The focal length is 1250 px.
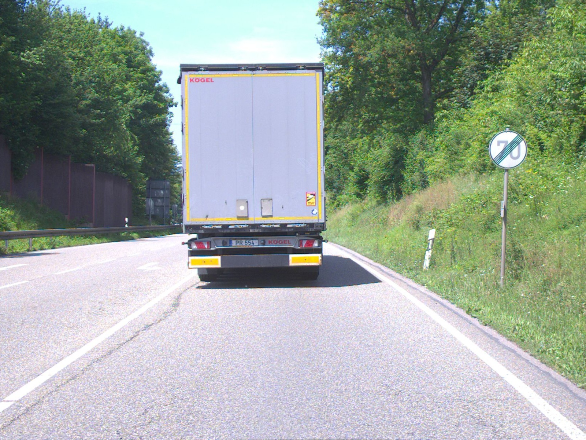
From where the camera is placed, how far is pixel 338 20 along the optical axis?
221ft

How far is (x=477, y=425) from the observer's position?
8.75 m

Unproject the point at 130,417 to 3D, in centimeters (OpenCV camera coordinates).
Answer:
(-117, 141, 908)

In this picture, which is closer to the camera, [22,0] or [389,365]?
[389,365]

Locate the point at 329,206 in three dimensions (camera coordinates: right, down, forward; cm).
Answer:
(64, -23, 2175)

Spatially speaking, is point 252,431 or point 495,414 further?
point 495,414

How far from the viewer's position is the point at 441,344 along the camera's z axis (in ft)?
44.2

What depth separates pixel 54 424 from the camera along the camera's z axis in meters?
8.82

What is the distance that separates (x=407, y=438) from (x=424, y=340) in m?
5.78

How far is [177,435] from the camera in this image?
836 cm

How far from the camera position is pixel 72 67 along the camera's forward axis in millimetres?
68590

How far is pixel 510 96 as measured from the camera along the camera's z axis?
47084 millimetres

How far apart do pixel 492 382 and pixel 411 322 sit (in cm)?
526

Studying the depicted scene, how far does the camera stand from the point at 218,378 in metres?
11.1

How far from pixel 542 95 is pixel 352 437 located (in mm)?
30660

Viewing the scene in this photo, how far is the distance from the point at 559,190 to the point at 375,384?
631 inches

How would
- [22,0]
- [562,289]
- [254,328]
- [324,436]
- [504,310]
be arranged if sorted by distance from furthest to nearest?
[22,0] → [562,289] → [504,310] → [254,328] → [324,436]

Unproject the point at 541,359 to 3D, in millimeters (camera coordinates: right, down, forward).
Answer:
(2377, 1332, 12000)

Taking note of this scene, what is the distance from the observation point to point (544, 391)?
33.0 ft

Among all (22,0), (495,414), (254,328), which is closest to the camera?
(495,414)

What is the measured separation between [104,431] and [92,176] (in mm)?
67547

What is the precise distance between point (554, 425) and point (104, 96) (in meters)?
65.6

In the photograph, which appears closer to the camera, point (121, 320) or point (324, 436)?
point (324, 436)
